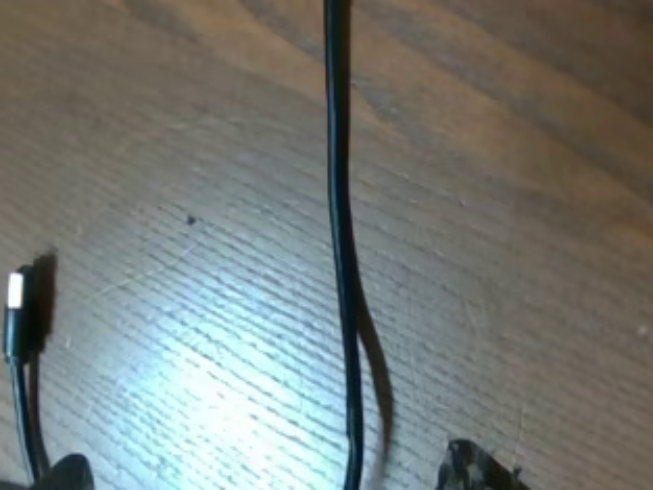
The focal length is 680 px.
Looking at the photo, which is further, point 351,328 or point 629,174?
point 351,328

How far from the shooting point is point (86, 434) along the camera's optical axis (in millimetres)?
233

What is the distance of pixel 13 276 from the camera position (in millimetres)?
224

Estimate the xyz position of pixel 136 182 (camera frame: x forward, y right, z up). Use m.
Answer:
(0.217, -0.062, 0.020)

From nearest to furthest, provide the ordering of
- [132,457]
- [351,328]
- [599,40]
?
[599,40] < [351,328] < [132,457]

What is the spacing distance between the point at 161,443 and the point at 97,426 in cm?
2.6

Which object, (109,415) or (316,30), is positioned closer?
(316,30)

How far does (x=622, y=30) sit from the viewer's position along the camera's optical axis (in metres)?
0.181

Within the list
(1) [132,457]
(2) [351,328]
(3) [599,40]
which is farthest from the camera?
(1) [132,457]

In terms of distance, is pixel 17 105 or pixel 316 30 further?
pixel 17 105

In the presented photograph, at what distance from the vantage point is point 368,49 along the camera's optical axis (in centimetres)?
19.6

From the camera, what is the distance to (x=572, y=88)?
0.608ft

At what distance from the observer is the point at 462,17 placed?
7.45 inches

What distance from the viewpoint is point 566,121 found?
0.611ft

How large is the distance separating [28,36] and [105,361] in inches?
4.46

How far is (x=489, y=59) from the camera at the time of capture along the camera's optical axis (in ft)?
0.619

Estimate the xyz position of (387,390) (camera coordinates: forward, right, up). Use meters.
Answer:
(0.206, 0.018, -0.044)

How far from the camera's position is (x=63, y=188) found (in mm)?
223

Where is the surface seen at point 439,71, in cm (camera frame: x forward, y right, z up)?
(19.2, 3.0, 4.7)

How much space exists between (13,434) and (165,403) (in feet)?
0.222

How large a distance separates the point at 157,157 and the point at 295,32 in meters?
0.058

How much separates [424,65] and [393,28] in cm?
1.4

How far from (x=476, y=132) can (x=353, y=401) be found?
0.283 ft
